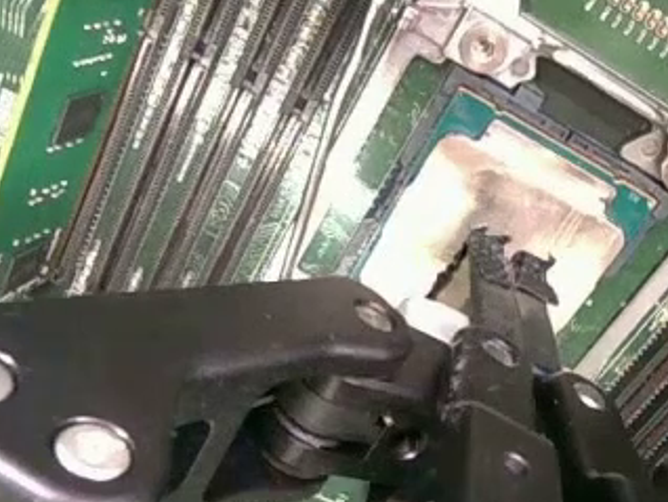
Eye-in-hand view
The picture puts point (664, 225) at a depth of 16.5 cm.
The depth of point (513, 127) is 15.7 cm.
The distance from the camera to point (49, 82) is 14.0 cm.
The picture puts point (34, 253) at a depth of 17.1 cm.
